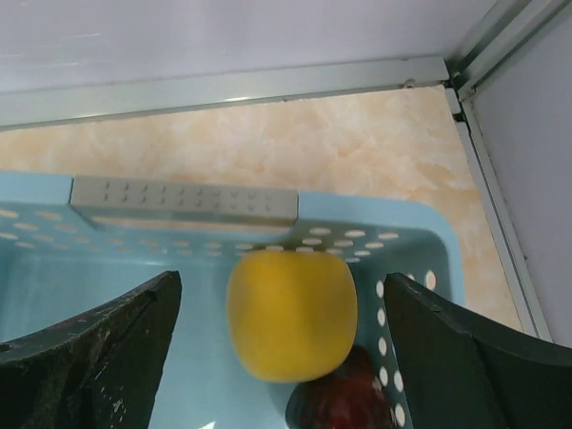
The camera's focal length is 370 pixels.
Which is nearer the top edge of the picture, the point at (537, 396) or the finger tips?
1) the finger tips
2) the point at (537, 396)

1

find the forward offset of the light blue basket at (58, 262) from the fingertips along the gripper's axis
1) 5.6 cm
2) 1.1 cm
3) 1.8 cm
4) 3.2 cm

4

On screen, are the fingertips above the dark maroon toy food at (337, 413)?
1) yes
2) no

1

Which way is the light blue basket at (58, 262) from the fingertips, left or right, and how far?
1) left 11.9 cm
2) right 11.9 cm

1

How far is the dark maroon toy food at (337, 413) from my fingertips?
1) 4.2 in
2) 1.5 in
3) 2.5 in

3

